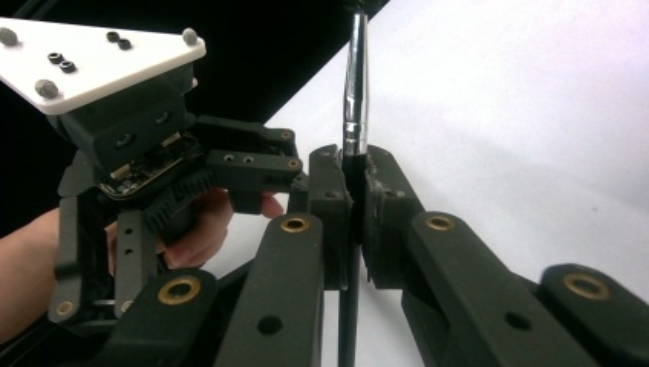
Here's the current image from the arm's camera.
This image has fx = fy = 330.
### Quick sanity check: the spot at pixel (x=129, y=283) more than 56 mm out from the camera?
Yes

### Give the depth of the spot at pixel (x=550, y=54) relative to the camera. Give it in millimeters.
238 mm

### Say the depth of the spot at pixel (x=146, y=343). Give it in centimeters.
4.8 cm

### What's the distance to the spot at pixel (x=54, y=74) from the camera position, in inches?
4.6 in

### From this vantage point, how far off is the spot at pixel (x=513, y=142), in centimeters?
21.3 cm

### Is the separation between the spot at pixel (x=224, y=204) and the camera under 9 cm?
No

